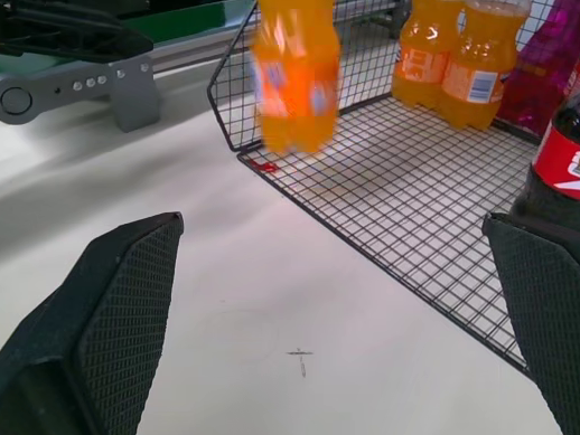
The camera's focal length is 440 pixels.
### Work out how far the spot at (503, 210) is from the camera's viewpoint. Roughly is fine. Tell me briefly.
Estimated at 36 cm.

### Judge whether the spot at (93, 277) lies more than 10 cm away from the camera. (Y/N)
N.

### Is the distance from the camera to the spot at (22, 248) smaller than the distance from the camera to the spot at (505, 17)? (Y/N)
Y.

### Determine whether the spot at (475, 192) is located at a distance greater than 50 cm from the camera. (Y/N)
N.

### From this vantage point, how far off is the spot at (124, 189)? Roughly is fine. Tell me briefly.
Estimated at 36 cm.

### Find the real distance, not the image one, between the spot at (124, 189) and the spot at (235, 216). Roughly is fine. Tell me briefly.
Around 10 cm.

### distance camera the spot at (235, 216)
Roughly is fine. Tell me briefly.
Roughly 34 cm from the viewpoint.

